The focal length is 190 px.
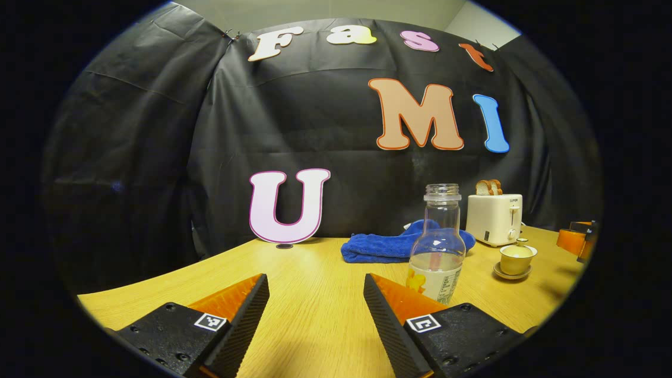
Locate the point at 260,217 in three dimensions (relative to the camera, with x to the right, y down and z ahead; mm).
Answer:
(-301, 128, 710)

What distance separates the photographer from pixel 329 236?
2.465 ft

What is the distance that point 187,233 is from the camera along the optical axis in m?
0.692

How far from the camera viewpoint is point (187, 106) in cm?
63.5

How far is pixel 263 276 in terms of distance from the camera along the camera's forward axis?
0.132 meters

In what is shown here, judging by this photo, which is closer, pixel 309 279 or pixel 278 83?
pixel 309 279

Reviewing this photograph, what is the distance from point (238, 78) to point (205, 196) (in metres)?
0.727

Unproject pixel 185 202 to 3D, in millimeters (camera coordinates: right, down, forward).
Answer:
(-714, 71, 700)

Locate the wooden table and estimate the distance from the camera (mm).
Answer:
(307, 273), 375 mm

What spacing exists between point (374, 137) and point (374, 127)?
4.7 cm

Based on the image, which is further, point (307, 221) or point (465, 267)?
point (307, 221)

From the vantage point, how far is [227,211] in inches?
29.28

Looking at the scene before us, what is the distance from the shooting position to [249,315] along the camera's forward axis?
8.3cm

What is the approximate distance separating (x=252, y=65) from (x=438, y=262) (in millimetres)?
1193

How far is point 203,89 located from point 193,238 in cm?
90.7

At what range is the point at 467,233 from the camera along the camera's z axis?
0.443 m

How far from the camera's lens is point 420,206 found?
0.703 m
